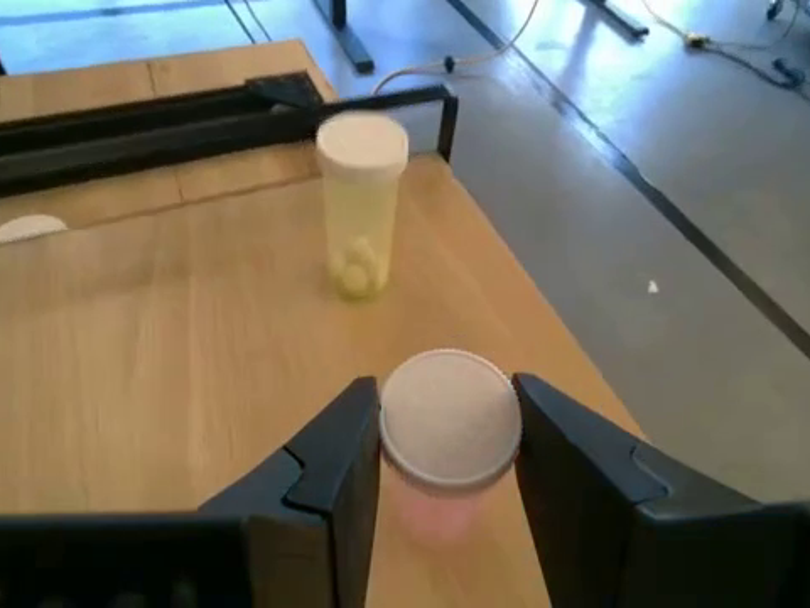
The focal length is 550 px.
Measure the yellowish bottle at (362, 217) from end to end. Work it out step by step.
Real size ≈ 6.5 cm
Opposite edges: (362, 112), (362, 298)
Apparent size = 298 − 112 = 186 px
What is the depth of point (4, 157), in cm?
44.0
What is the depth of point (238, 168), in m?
0.47
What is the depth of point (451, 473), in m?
0.09
